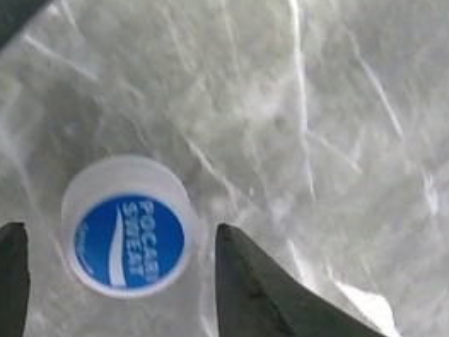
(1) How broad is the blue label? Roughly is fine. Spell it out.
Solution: Two centimetres.
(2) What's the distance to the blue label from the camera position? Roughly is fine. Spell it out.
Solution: Fifteen centimetres.
